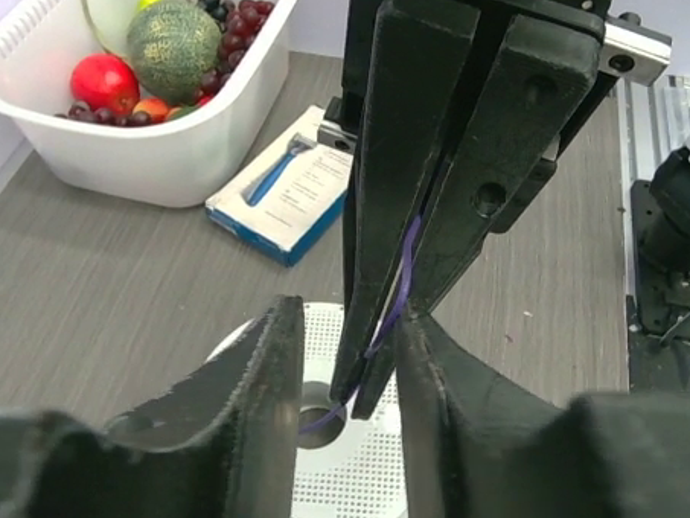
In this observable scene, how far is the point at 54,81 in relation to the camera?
2.291ft

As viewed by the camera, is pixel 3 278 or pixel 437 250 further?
pixel 3 278

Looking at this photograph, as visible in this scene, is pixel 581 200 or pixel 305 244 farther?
pixel 581 200

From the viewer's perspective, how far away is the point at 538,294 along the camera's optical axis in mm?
605

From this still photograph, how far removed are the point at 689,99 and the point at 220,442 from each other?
875 mm

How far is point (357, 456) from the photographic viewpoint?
453 millimetres

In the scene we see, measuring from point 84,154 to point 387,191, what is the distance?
0.531m

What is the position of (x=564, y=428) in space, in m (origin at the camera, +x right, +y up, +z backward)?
(0.014, -0.011, -0.038)

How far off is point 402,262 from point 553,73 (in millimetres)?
65

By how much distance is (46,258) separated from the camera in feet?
2.110

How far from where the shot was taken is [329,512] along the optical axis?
16.96 inches

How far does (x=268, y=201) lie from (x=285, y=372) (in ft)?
1.790

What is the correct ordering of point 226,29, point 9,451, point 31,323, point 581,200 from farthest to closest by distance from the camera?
point 226,29 → point 581,200 → point 31,323 → point 9,451

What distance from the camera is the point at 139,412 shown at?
7.8cm

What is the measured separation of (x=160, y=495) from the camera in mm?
49

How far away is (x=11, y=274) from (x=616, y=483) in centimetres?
70.1

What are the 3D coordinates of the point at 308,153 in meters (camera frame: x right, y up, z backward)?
(-0.041, 0.121, -0.678)

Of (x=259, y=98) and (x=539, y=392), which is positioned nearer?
(x=539, y=392)

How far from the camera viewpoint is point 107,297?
614 millimetres

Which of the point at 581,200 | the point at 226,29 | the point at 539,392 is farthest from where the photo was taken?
the point at 226,29

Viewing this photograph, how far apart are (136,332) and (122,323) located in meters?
0.019

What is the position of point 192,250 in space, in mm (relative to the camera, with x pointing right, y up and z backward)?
(-163, 9, -644)

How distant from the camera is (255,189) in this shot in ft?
2.127
